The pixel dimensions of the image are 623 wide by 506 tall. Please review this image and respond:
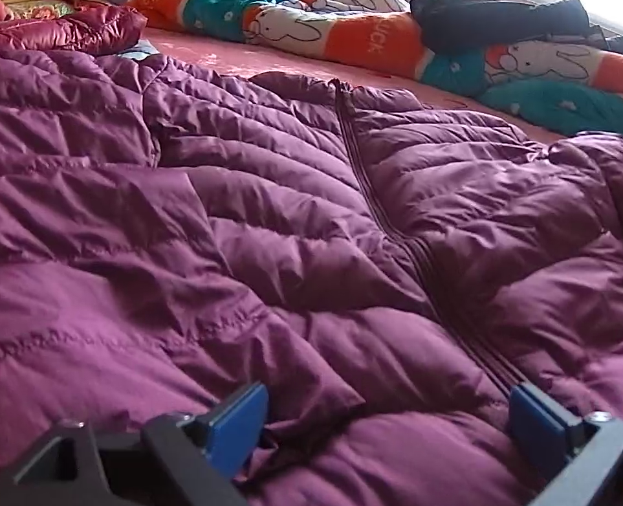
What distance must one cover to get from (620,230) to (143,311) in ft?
0.800

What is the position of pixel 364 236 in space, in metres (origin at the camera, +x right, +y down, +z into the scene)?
(0.028, -0.009, 0.259)

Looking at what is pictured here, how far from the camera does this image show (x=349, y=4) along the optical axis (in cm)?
117.8

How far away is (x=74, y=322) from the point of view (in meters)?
0.141

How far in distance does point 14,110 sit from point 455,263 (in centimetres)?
24.8

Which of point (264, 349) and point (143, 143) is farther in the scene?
point (143, 143)

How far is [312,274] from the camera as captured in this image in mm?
214

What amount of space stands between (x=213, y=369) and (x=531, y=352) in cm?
12.5

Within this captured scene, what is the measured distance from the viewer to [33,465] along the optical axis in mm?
76

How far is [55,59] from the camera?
0.331 m

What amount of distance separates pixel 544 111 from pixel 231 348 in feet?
2.737

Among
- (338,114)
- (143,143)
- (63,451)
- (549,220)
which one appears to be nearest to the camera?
(63,451)

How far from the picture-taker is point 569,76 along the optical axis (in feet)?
2.592

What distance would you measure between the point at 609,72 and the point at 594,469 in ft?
3.076

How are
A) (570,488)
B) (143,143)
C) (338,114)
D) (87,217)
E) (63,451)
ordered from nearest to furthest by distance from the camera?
(570,488), (63,451), (87,217), (143,143), (338,114)

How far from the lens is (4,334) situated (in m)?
0.124

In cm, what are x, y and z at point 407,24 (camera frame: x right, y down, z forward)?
(18.4, -48.3, 93.0)

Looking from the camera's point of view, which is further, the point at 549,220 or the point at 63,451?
the point at 549,220

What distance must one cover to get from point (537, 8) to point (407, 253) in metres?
0.885

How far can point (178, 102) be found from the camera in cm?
35.1

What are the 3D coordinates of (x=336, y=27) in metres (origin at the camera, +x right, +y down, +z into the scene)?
(0.038, -0.478, 0.954)

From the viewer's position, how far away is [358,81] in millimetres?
801

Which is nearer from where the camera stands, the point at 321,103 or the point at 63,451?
the point at 63,451
